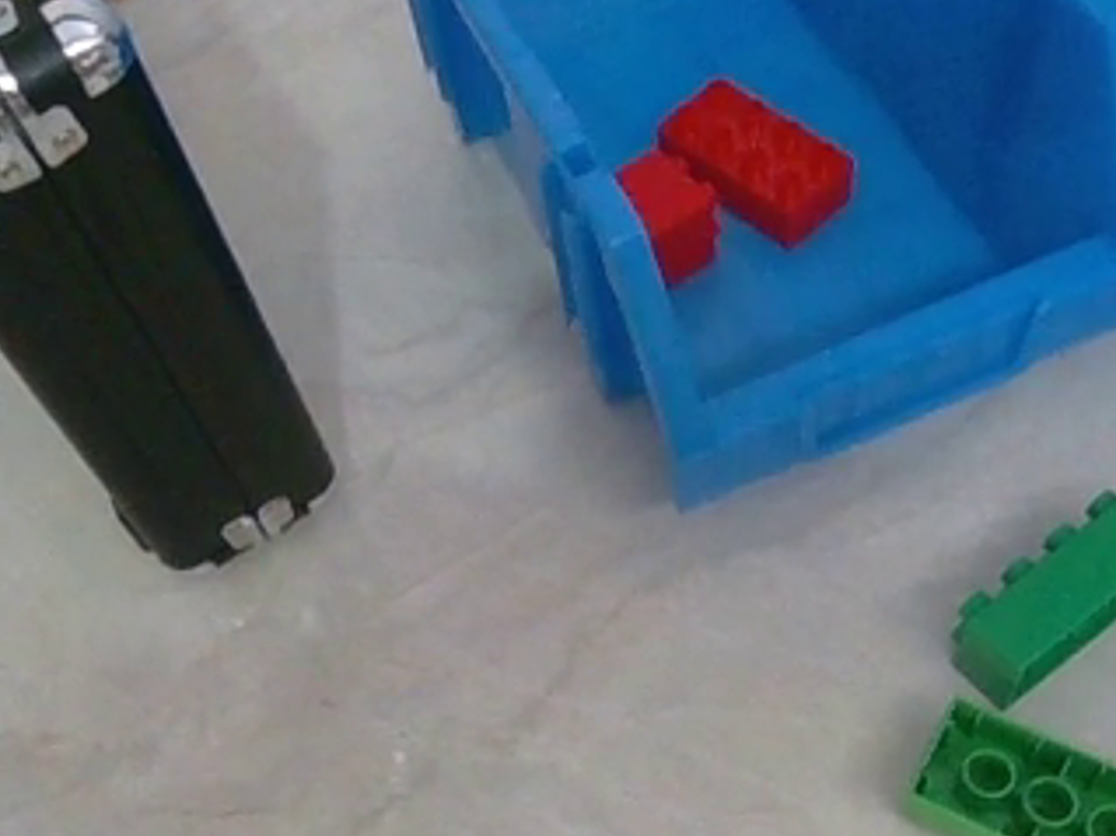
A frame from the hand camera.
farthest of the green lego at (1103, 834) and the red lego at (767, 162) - The red lego
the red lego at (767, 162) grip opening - 0.036 meters
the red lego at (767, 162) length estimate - 0.068 meters
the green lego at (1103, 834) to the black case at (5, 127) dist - 0.320 meters
